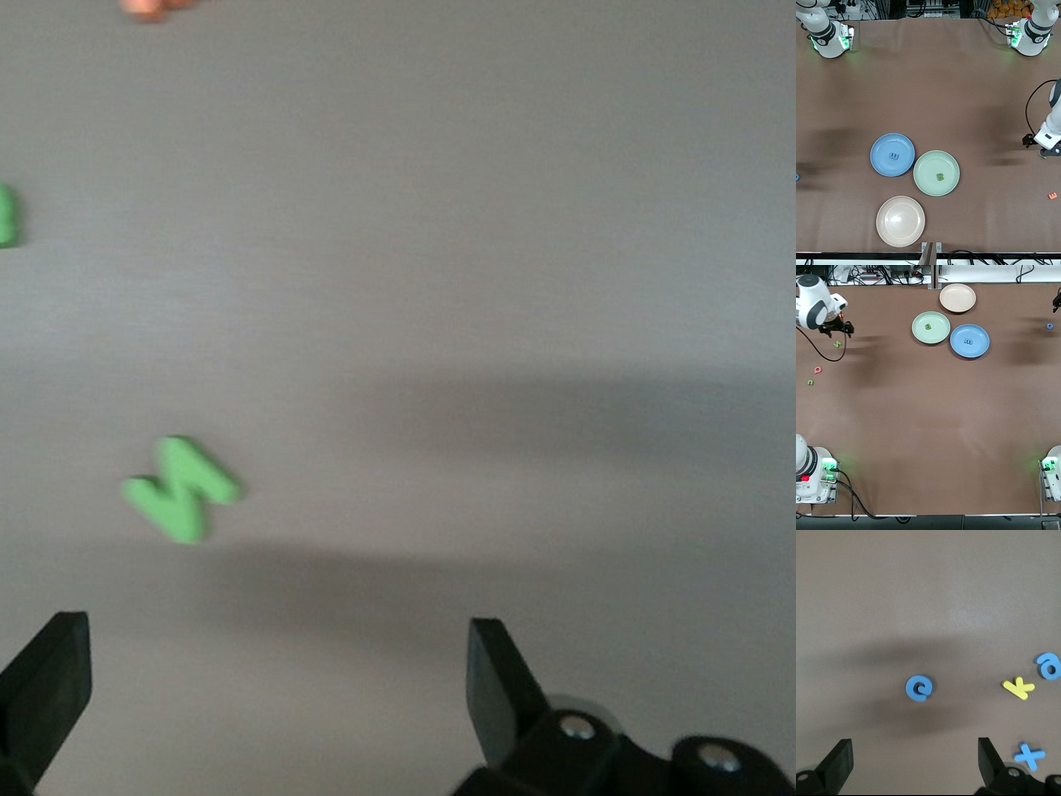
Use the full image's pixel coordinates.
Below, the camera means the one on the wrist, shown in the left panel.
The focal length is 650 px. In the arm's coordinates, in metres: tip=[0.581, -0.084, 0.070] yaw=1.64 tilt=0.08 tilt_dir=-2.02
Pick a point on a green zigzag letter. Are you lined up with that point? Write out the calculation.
Green zigzag letter: pixel (183, 488)
Where the gripper would land: (307, 561)
Gap right in the image: about -0.044 m
Gap up in the image: about 0.029 m
Image right, in the arm's axes = (cos(yaw), sin(yaw)) = (cos(1.64), sin(1.64)) = (-0.069, 0.998)
Image up, in the arm's axes = (-sin(yaw), cos(yaw)) = (-0.998, -0.069)
Move = gap right * image right + gap up * image up = -0.044 * (-0.069, 0.998) + 0.029 * (-0.998, -0.069) = (-0.026, -0.046) m
Goal = tip + move = (0.581, -0.084) + (-0.026, -0.046) = (0.555, -0.130) m
Distance to move = sqrt((-0.026)^2 + (-0.046)^2) = 0.053 m
Lined up (within 0.02 m)? 0.053 >= 0.02, so no
